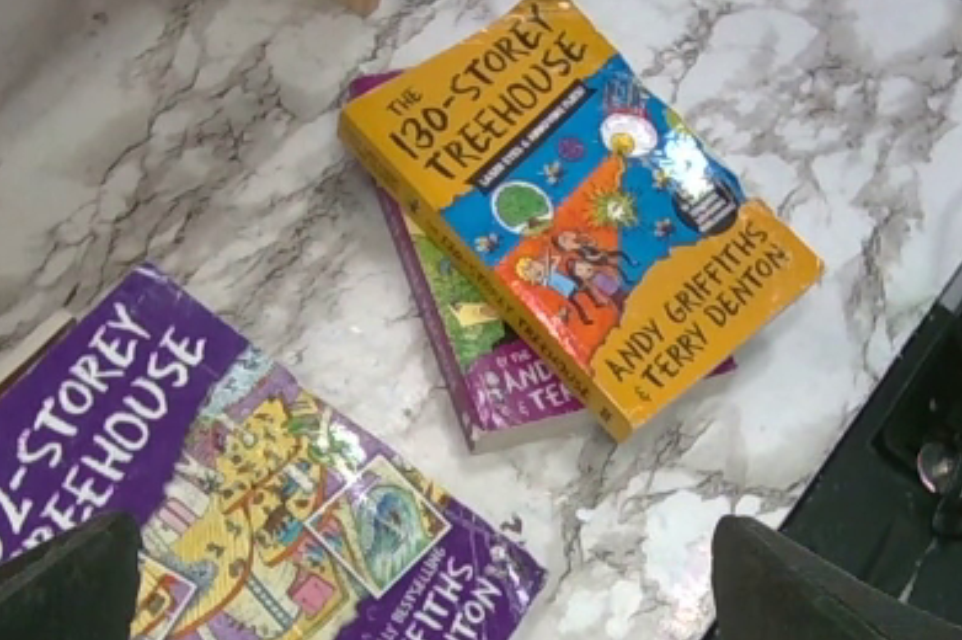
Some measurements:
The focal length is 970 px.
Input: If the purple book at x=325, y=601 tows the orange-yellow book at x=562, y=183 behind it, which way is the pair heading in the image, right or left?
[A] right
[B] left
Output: [B]
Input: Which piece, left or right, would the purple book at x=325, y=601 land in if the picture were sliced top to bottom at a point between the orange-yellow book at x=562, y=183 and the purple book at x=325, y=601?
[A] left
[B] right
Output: [A]
